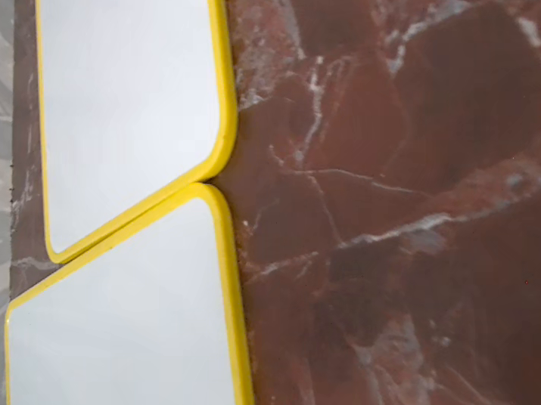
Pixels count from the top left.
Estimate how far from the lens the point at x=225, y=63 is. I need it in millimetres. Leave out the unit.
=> 210
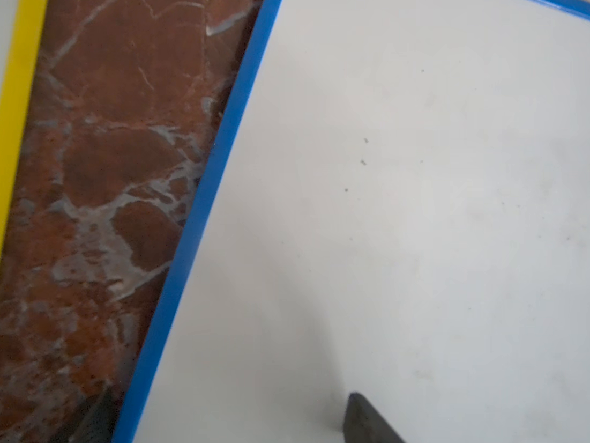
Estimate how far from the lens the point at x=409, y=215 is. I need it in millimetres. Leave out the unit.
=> 118
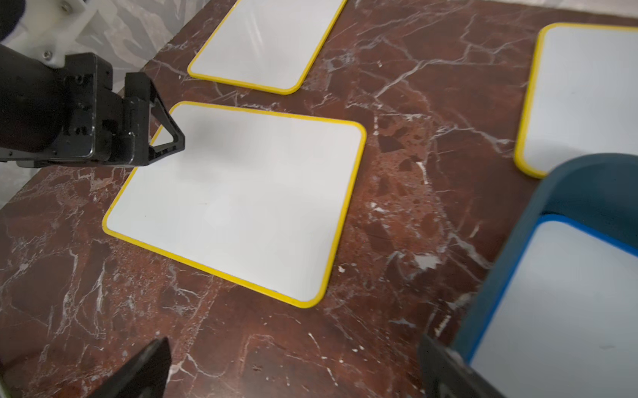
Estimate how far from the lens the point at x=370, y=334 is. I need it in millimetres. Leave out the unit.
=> 226
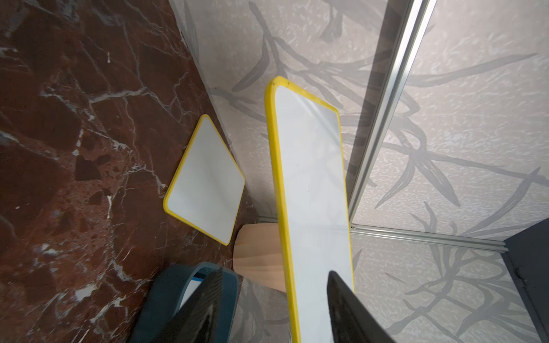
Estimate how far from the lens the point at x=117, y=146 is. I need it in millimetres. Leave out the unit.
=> 246
